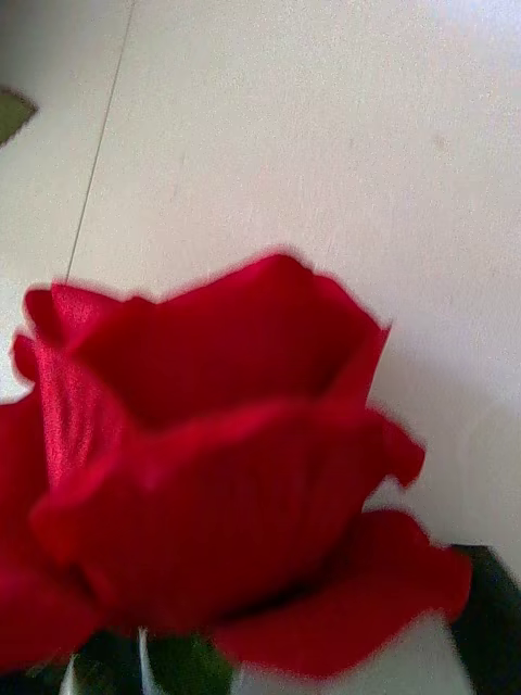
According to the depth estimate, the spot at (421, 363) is 0.105 m from the camera.
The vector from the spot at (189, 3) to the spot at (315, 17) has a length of 0.037 m.
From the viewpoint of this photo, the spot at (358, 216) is 0.109 m away.
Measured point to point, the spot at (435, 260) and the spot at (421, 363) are 0.026 m apart.
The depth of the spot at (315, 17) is 0.113 m.
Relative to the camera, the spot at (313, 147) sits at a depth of 0.112 m.
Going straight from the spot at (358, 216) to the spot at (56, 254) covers 0.086 m.
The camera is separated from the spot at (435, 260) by 0.105 m.
